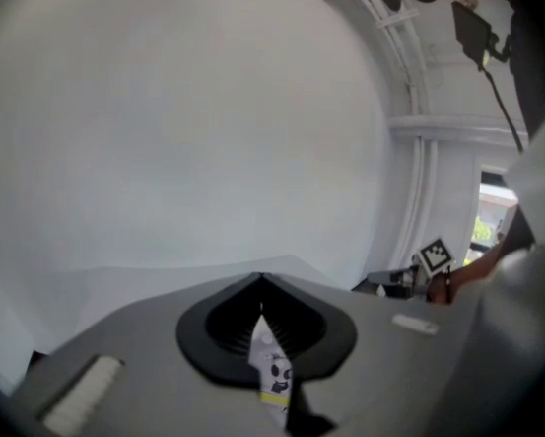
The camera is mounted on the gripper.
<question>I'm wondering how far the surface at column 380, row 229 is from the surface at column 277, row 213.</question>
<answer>1.495 m</answer>
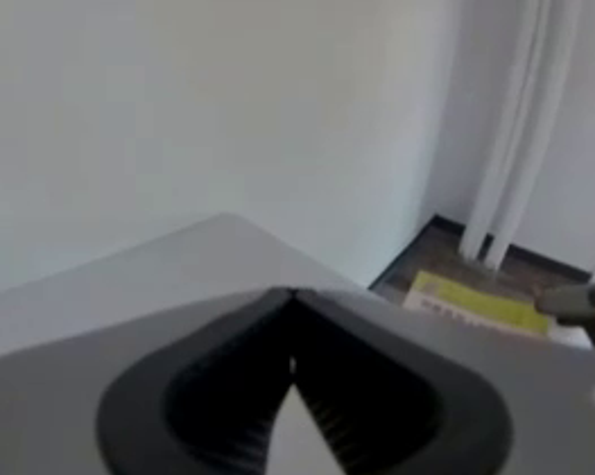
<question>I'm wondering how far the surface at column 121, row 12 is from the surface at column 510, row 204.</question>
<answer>1.814 m</answer>
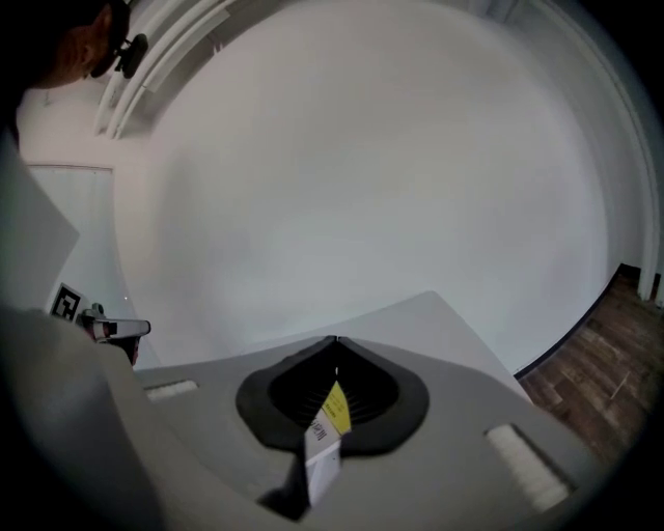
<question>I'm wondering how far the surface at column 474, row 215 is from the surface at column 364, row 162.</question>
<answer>0.349 m</answer>
